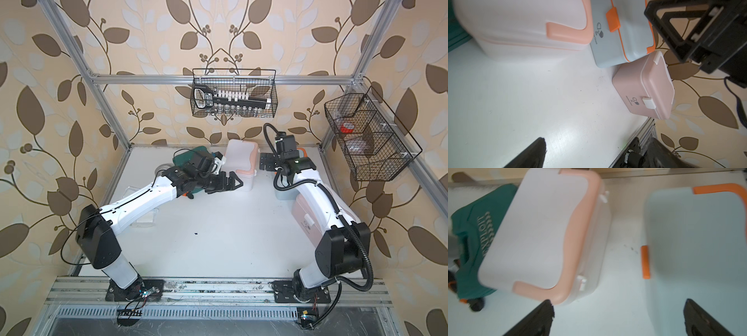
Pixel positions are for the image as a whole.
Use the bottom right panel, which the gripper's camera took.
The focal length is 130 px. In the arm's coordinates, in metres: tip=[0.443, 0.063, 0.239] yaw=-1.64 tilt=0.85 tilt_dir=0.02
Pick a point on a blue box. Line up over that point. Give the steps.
Blue box: at (699, 249)
Spot straight below the gripper: (625, 295)
Error right in the picture ≈ 0.104 m
Error up in the picture ≈ 0.059 m
Picture right, in the arm's axes = (cos(yaw), sin(yaw)) = (cos(-1.64), sin(-1.64)) = (-0.069, -0.998)
Picture up, in the arm's axes = (-sin(yaw), cos(yaw)) = (0.998, -0.069)
Move = error right × picture right + error up × picture up = 0.104 × (-0.069, -0.998) + 0.059 × (0.998, -0.069) = (0.052, -0.108) m
Target = tip + move = (0.443, 0.063) + (0.052, -0.108) = (0.495, -0.045) m
Length of the move = √(0.052² + (-0.108)²) = 0.120 m
Lined up to begin with (within 0.02 m)? 0.120 ≥ 0.02, so no
